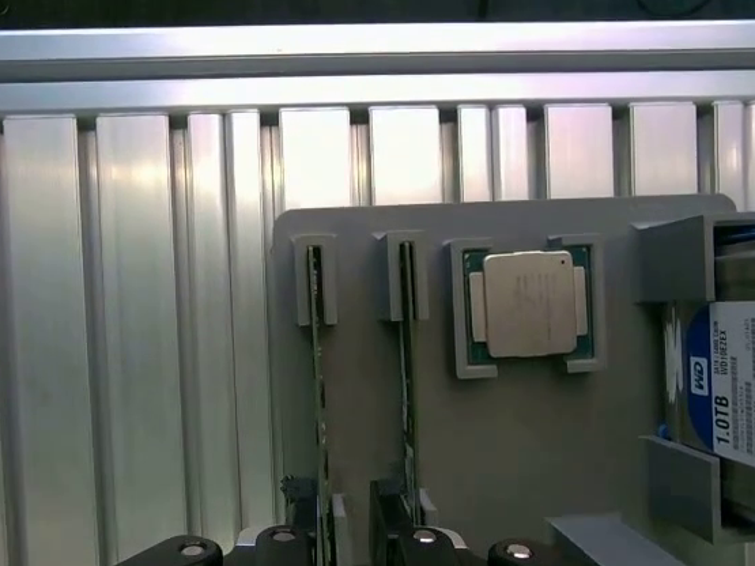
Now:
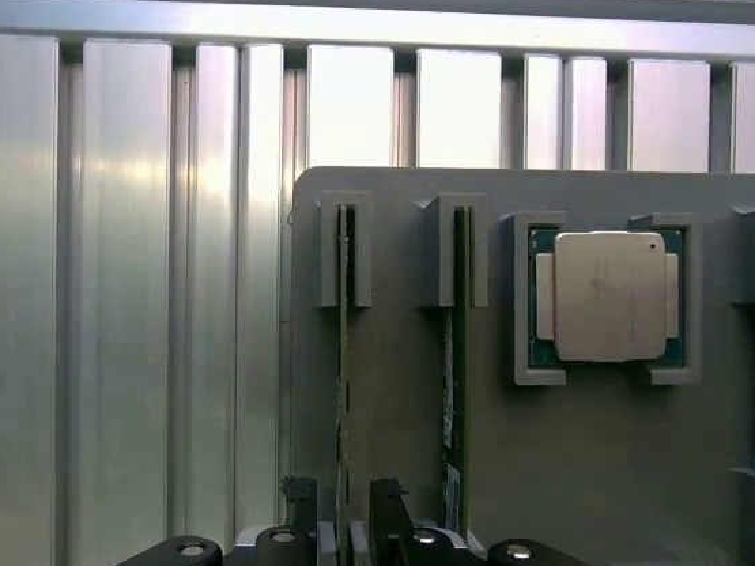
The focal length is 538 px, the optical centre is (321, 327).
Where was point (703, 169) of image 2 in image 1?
[609, 191]
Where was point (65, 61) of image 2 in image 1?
[82, 131]
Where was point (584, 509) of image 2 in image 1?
[520, 475]
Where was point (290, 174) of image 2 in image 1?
[270, 210]
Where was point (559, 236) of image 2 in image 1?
[487, 257]
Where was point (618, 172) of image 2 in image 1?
[537, 198]
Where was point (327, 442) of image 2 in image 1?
[309, 431]
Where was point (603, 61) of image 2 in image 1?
[522, 108]
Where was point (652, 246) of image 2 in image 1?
[562, 262]
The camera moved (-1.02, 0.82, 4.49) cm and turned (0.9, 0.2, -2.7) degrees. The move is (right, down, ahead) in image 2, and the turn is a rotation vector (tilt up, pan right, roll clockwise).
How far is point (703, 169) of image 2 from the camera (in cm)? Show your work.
Match in image 1: (609, 191)
Lens distortion: small
Without the rotation = (609, 191) rotated by (-0.9, -0.2, 2.7) degrees = (611, 214)
Shift in x = 611 − 703 = -92 px
Pixels from centre = 611 − 321 = 290 px
Depth = (focal length × move right − pixels from centre × move ahead) / shift = (538 × (-1.02) − 290 × 4.49) / (-92) = (-548.76 − 1302.1) / (-92) = -1850.86 / (-92) = 20.1 cm
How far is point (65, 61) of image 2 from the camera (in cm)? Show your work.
Match in image 1: (82, 131)
Lens distortion: small
Without the rotation = (82, 131) rotated by (-0.9, -0.2, 2.7) degrees = (90, 129)
Shift in y = 129 − 61 = 68 px
Pixels from centre = 129 − 327 = -198 px
Depth = (focal length × move down − pixels from centre × move ahead) / shift = (538 × 0.82 − (-198) × 4.49) / 68 = (441.16 − (-889.02)) / 68 = 1330.18 / 68 = 19.6 cm
